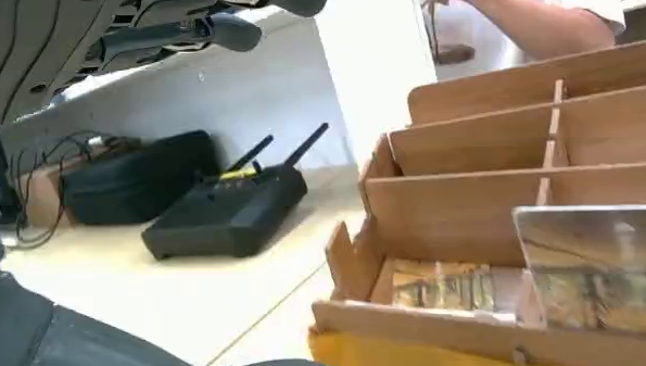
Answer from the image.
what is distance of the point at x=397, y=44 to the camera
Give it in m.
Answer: Estimated at 0.543 meters.
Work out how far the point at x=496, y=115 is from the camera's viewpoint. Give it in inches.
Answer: Approximately 10.2 inches.
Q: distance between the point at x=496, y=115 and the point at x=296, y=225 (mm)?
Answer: Looks like 306 millimeters.
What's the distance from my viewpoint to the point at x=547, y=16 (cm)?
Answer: Approximately 65.4 centimeters.
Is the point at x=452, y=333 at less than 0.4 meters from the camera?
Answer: yes
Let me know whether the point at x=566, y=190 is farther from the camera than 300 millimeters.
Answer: no
